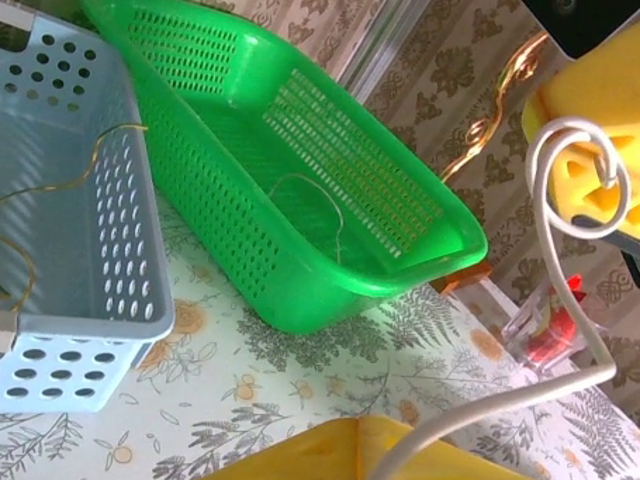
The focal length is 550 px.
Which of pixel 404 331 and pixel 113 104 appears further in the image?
pixel 404 331

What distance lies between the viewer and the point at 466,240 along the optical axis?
50.6cm

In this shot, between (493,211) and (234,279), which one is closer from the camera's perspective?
(234,279)

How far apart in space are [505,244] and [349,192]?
0.272 metres

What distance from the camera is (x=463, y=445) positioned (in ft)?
1.399

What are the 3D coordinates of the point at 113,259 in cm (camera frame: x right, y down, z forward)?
(-12.3, 1.2, 33.4)

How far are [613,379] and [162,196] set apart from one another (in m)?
0.584

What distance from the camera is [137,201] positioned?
1.058 ft

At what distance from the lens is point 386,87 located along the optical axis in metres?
0.829

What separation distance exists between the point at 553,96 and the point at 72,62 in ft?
1.330

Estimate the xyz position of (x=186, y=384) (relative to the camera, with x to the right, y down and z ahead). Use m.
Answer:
(-0.081, 0.088, 0.337)

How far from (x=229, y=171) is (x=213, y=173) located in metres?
0.030

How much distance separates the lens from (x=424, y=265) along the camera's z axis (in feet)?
1.318

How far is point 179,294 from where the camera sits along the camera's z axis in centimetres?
39.1

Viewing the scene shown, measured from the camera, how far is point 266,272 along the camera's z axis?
384mm

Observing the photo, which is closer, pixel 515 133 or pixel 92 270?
pixel 92 270

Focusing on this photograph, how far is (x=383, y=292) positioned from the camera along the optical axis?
35.0 centimetres

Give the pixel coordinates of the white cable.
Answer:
[546, 390]
